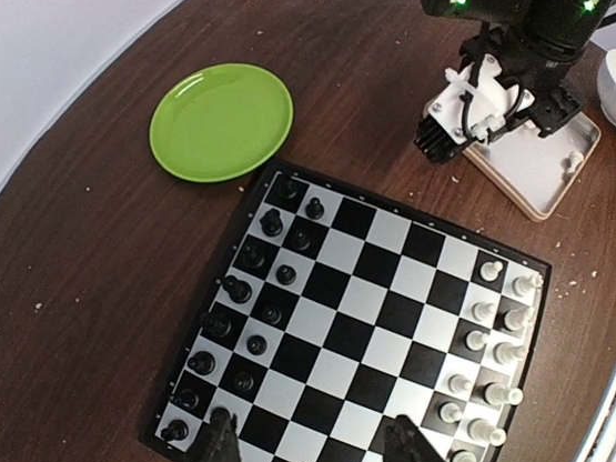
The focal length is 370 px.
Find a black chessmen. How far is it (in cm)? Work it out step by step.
Location: (239, 290)
Edge pixels: (222, 283), (250, 297)
Size in pixels = √((250 − 222)² + (297 − 283)²) = 31 px
True size ≈ 2.5 cm
Distance from the camera = focal length × true size / size in pixels = 370 × 2.5 / 31 = 29.8 cm
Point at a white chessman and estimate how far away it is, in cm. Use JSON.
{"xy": [525, 284], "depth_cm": 28.4}
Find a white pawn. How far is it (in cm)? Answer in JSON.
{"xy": [498, 394], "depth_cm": 25.5}
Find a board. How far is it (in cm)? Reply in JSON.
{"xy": [365, 348], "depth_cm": 28.2}
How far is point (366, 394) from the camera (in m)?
0.27
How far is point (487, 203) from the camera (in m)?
0.33
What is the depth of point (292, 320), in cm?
29.2
